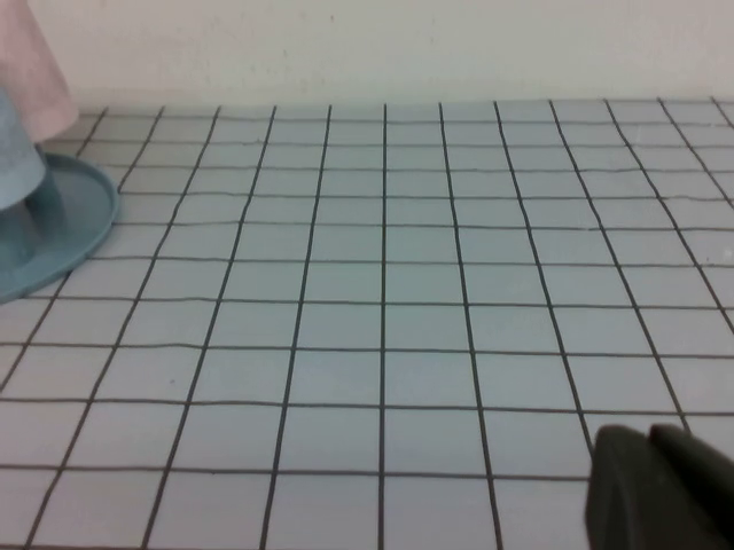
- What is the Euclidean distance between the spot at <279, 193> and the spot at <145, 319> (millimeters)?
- approx. 133 millimeters
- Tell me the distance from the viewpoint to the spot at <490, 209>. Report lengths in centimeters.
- approx. 44.0 centimeters
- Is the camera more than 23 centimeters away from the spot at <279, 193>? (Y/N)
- Y
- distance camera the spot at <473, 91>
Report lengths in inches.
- approx. 21.5 inches
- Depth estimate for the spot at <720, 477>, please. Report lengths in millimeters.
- approx. 93 millimeters
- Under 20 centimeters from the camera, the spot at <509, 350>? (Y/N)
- N
